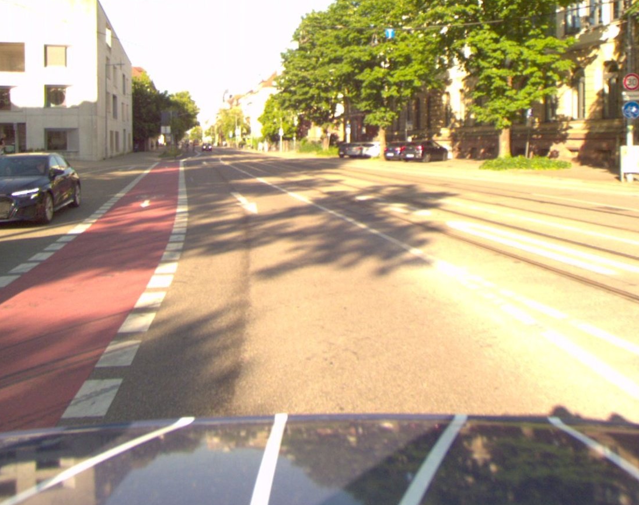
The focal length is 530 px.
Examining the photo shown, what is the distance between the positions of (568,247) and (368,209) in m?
5.12

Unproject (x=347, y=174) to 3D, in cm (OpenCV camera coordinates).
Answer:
(123, -372, 2505)

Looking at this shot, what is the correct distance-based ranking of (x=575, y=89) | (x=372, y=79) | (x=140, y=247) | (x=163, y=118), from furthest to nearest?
(x=163, y=118), (x=372, y=79), (x=575, y=89), (x=140, y=247)

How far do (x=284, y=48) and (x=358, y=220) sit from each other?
5004cm

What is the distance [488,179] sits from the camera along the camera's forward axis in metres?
22.4

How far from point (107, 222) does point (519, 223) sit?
843 centimetres

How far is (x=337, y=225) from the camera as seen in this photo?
10469 mm

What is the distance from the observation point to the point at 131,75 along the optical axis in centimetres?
6503

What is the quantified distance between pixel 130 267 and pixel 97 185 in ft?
47.7

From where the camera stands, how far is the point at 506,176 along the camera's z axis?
2451 centimetres

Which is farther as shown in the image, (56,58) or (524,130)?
(56,58)

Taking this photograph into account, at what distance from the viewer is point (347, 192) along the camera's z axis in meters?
16.5

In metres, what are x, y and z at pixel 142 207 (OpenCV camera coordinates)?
(-4.61, -1.14, 13.40)

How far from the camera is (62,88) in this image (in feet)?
145

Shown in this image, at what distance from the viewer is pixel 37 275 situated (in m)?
6.99

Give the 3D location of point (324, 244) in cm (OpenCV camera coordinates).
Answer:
(5, -16, 877)

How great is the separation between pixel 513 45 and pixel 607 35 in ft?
21.6

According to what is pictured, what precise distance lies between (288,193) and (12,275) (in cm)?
1015

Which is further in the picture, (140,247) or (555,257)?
(140,247)

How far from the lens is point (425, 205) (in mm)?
13441

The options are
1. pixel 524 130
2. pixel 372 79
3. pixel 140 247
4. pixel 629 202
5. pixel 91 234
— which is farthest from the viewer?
pixel 372 79

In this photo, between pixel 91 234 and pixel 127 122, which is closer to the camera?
pixel 91 234

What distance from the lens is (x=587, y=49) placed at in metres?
27.8
